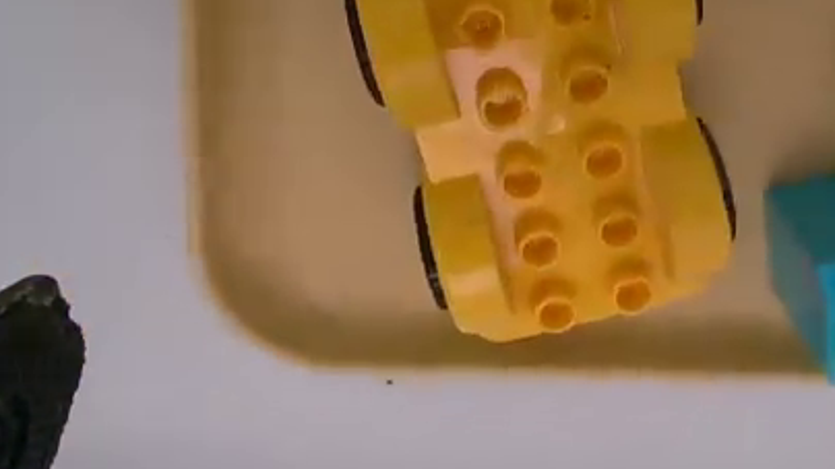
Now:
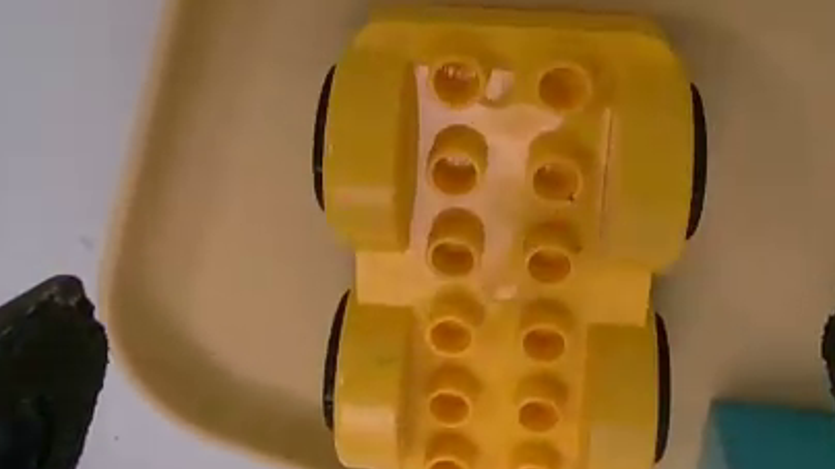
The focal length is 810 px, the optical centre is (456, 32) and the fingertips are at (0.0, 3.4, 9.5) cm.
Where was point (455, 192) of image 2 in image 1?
[487, 48]
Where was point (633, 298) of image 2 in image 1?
[669, 96]
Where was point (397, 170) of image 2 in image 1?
[434, 44]
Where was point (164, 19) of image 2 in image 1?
out of view
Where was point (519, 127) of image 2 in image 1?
out of view
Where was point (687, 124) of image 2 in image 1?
out of view
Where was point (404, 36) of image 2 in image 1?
out of view
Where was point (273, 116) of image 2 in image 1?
[310, 36]
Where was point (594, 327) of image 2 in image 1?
[643, 131]
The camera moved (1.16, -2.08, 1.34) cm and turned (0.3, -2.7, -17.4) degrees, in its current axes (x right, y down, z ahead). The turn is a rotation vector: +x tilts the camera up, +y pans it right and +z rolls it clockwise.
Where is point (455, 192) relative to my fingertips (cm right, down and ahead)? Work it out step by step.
In image 1: (487, 48)
Lens distortion: small
Corrected for the turn = (487, 48) rotated by (-0.3, 2.7, 17.4) degrees = (518, 67)
Shift in y = 67 − 192 = -125 px
Pixels from centre = 67 − 32 = 35 px
Depth = (focal length × move down − pixels from centre × move ahead) / shift = (810 × (-2.08) − 35 × 1.34) / (-125) = (-1684.8 − 46.9) / (-125) = -1731.7 / (-125) = 13.9 cm
Right of the camera = (x − centre x) × depth / focal length = (455 − 456) × 13.9 / 810 = 0.0 cm
Down from the camera = (y − centre y) × depth / focal length = (192 − 32) × 13.9 / 810 = 2.7 cm
From the fingertips = (right, down, depth) − fingertips = (0.0, 2.7, 13.9) − (0.0, 3.4, 9.5) = (0.0, -0.7, 4.4) cm
Between the fingers? no
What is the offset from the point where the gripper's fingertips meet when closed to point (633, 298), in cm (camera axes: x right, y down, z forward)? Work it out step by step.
In image 1: (669, 96)
Lens distortion: small
Corrected for the turn = (669, 96) rotated by (-0.3, 2.7, 17.4) degrees = (680, 168)
Shift in y = 168 − 298 = -130 px
Pixels from centre = 168 − 32 = 136 px
Depth = (focal length × move down − pixels from centre × move ahead) / shift = (810 × (-2.08) − 136 × 1.34) / (-130) = (-1684.8 − 182.24) / (-130) = -1867.04 / (-130) = 14.4 cm
Right of the camera = (x − centre x) × depth / focal length = (633 − 456) × 14.4 / 810 = 3.1 cm
Down from the camera = (y − centre y) × depth / focal length = (298 − 32) × 14.4 / 810 = 4.7 cm
From the fingertips = (right, down, depth) − fingertips = (3.1, 4.7, 14.4) − (0.0, 3.4, 9.5) = (3.1, 1.3, 4.9) cm
Between the fingers? no
